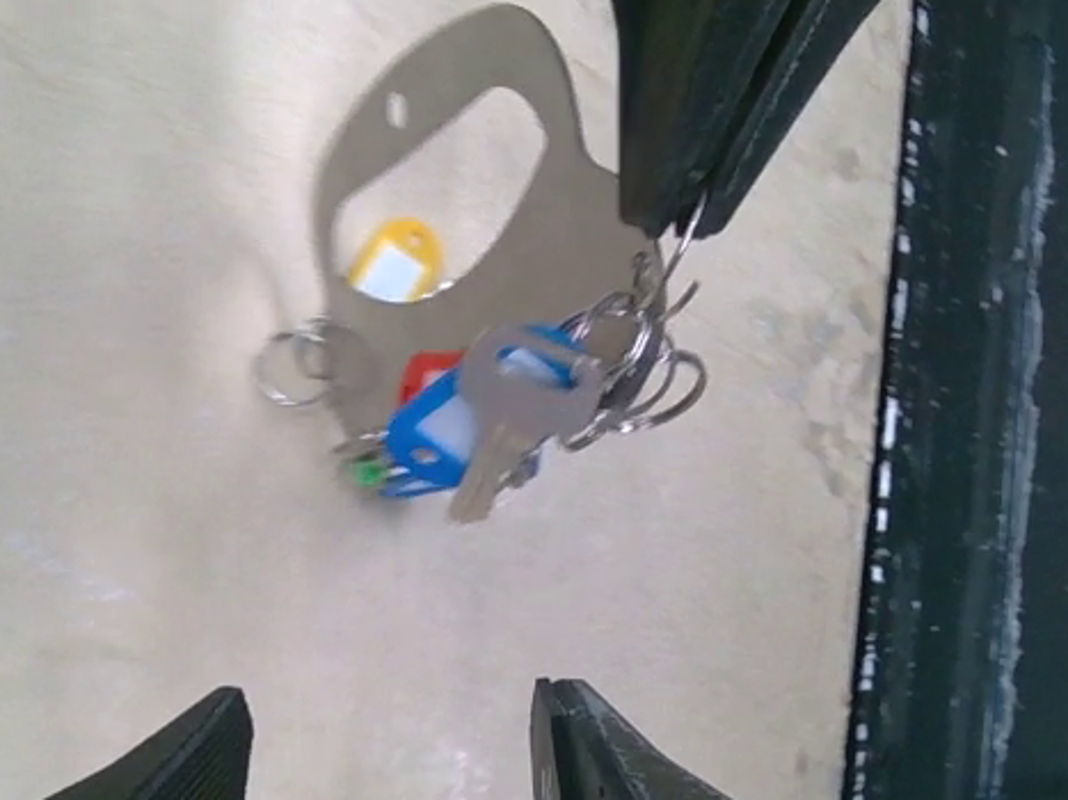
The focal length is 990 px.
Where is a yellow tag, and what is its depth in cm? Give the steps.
Pixel: (396, 268)
Endpoints: (383, 298), (421, 222)
Apparent size = √((421 − 383)² + (298 − 222)²) = 85 px
Physical size ≈ 2.8 cm
Distance from the camera = focal length × physical size / apparent size = 990 × 2.8 / 85 = 32.6 cm
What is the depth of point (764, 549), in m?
0.347
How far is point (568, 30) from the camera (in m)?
0.329
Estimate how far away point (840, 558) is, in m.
0.358
